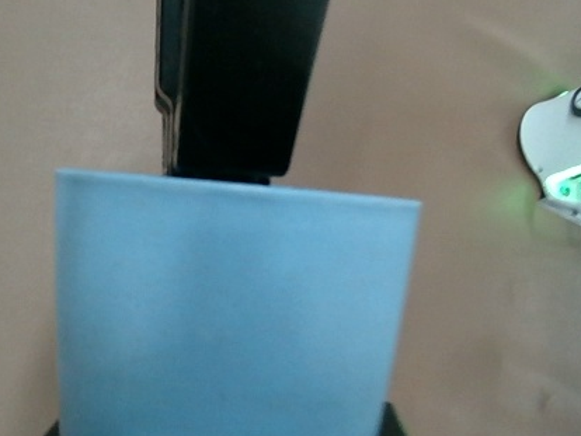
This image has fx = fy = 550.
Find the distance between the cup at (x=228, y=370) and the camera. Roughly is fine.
9 cm.
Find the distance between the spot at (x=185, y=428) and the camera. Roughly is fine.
9 cm.
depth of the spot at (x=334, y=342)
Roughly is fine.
9 cm.
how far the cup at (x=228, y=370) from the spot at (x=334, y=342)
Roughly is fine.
2 cm.
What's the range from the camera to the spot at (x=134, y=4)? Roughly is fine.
67 cm.
